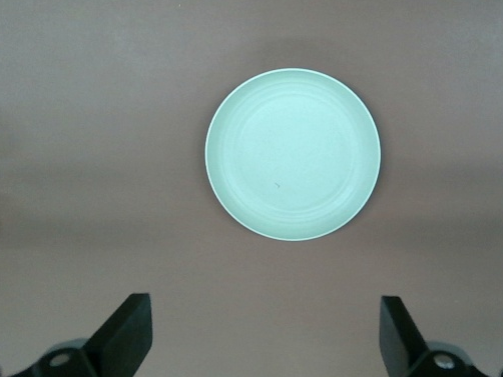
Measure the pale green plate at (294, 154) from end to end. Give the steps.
Actual span: about 22.4 cm
Endpoints: (214, 115), (369, 192)
Span in the image = sqrt((369 - 214)^2 + (192 - 115)^2) = 173 px
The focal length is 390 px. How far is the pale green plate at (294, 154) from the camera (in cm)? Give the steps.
Depth = focal length * actual span / span in the image = 390 * 22.4 / 173 = 50.5 cm
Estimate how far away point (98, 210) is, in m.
0.547
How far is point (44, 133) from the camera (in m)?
0.529
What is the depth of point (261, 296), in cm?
56.2
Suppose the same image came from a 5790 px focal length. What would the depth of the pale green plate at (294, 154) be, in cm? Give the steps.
Depth = focal length * actual span / span in the image = 5790 * 22.4 / 173 = 749.7 cm
